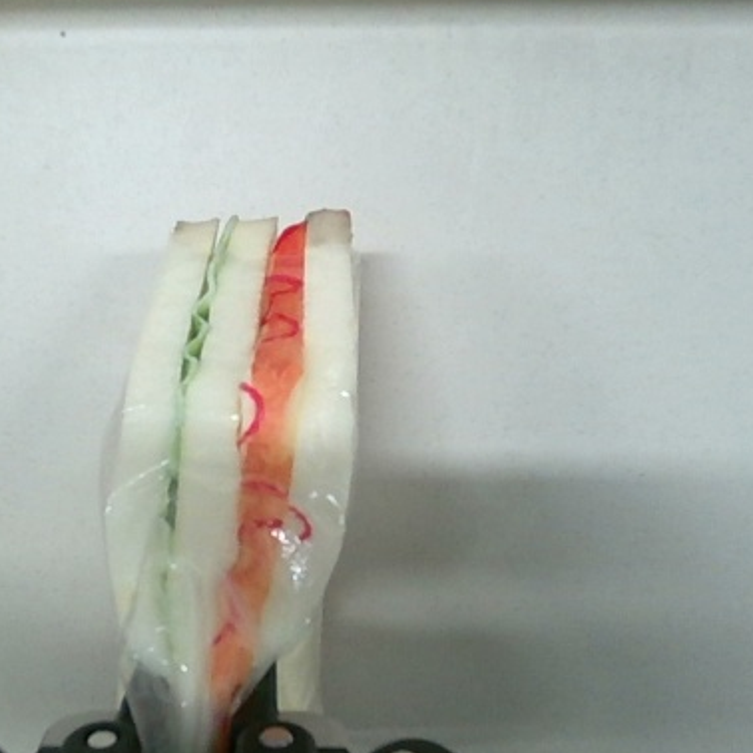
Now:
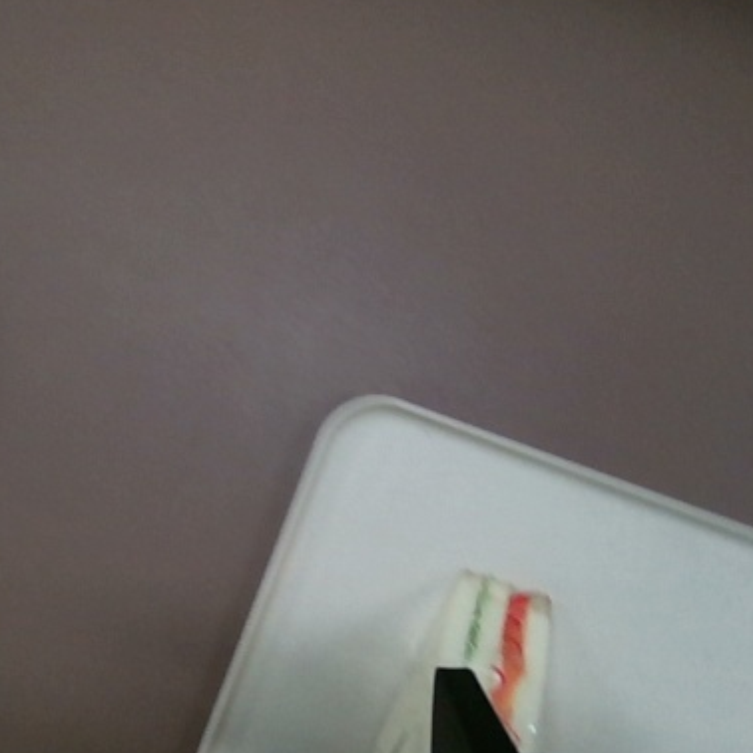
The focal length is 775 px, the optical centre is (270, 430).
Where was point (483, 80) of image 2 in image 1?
out of view
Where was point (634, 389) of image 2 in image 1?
out of view
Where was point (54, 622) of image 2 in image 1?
out of view
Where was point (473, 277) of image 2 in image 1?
out of view
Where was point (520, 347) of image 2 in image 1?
out of view
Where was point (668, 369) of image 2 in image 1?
out of view
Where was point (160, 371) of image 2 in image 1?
out of view
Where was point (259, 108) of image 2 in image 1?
out of view
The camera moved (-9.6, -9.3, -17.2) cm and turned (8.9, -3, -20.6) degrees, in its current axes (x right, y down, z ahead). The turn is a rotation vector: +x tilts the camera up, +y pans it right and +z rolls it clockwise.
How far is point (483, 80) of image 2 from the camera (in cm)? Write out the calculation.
In image 1: out of view, so can't triangulate
Depth by eye ≈ 42.5 cm
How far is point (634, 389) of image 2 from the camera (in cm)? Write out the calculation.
In image 1: out of view, so can't triangulate
Depth by eye ≈ 40.5 cm
